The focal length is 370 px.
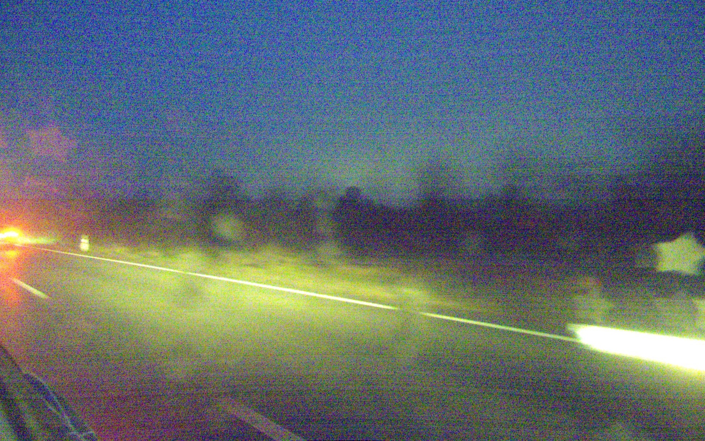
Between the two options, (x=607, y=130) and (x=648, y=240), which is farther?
(x=607, y=130)

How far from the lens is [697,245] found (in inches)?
314

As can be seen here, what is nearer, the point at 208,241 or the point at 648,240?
the point at 648,240

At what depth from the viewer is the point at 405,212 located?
13.8 meters

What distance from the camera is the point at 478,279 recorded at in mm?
9177

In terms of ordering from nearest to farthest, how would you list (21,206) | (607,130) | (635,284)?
(635,284) → (607,130) → (21,206)

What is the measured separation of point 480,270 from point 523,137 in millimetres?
5178

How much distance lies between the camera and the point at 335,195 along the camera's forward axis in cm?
1646

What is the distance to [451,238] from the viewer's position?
11.7 m

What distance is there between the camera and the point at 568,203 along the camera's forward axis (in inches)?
397

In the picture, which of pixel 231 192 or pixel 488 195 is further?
pixel 231 192

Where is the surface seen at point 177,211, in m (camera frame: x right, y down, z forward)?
(-10.72, -0.46, 23.12)

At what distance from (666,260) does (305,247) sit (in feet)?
35.6

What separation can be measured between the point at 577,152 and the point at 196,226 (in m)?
18.4

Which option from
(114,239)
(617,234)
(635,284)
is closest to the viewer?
(635,284)

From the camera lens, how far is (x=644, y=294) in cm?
637

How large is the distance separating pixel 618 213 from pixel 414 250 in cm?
619

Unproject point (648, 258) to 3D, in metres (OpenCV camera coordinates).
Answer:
(6.61, 0.83, 8.04)

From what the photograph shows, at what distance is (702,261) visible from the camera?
742 centimetres

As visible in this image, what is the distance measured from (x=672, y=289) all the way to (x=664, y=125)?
513 cm

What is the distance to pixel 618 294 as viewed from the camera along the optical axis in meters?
6.53

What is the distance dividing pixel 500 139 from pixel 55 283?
46.4 feet

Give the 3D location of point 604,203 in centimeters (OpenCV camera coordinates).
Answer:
(683, -40, 973)
